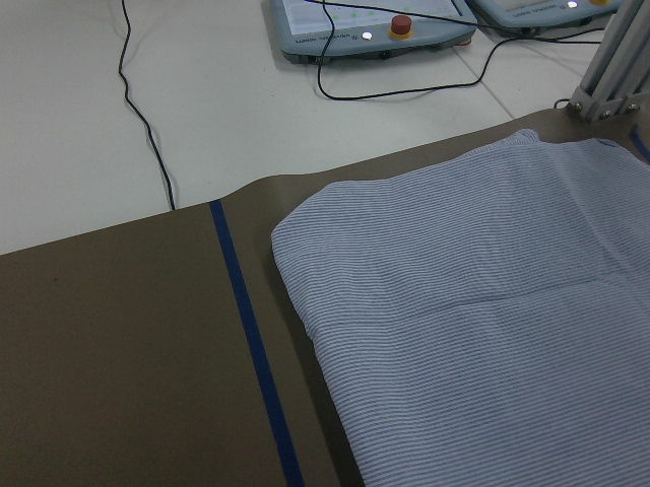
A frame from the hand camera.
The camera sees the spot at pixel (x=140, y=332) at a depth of 34.4 cm.
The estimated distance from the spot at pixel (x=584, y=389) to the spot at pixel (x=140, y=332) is 31.2 cm.
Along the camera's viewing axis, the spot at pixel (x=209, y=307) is 35.5 cm out.
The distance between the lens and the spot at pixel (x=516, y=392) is 31.7 cm.
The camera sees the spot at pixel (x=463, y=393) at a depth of 31.6 cm.
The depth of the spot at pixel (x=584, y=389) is 31.8 cm.
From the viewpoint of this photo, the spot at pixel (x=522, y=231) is 39.4 cm away.
